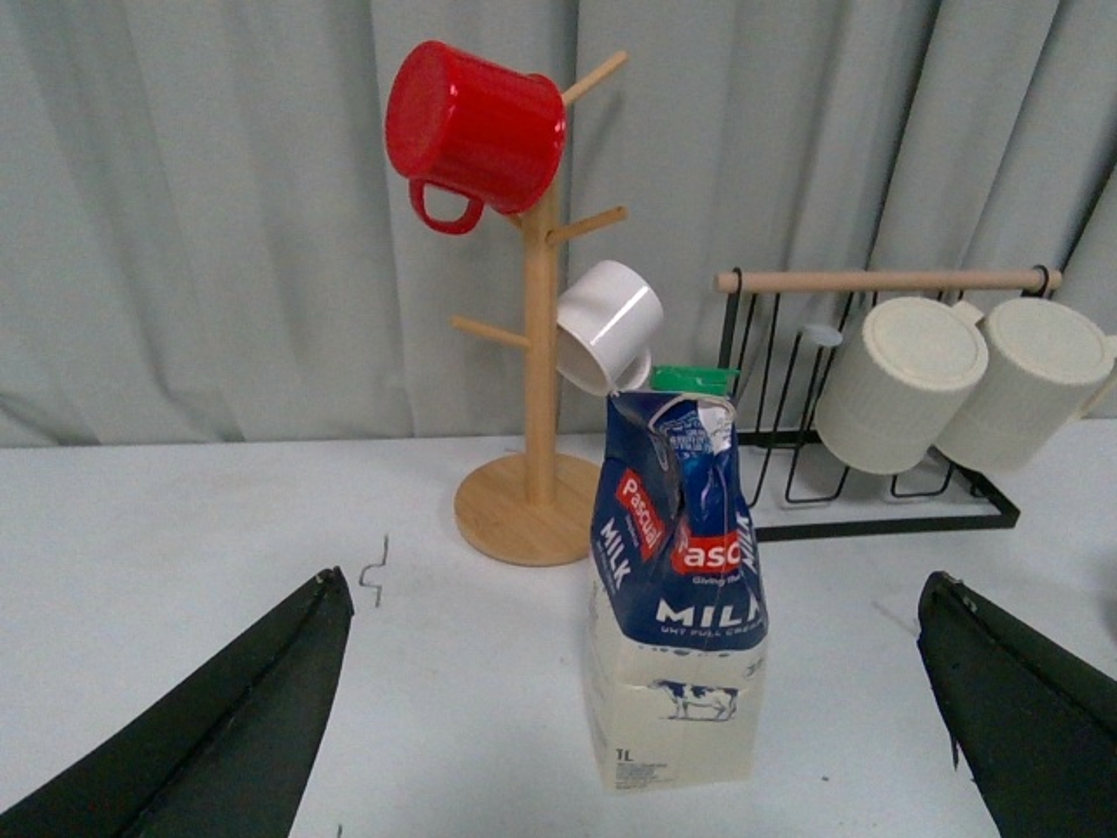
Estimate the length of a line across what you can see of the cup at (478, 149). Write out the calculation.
Actual size ≈ 9.2 cm
Edges: (386, 119), (554, 175)
Size in pixels = sqrt((554 - 386)^2 + (175 - 119)^2) = 177 px
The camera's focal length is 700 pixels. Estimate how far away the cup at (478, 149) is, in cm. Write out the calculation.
Distance = focal length * actual size / size in pixels = 700 * 9.2 / 177 = 36.4 cm
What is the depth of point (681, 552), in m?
0.246
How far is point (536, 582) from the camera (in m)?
0.464
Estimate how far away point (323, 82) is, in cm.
43.9
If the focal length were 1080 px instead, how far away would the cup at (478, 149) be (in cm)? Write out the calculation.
Distance = focal length * actual size / size in pixels = 1080 * 9.2 / 177 = 56.1 cm
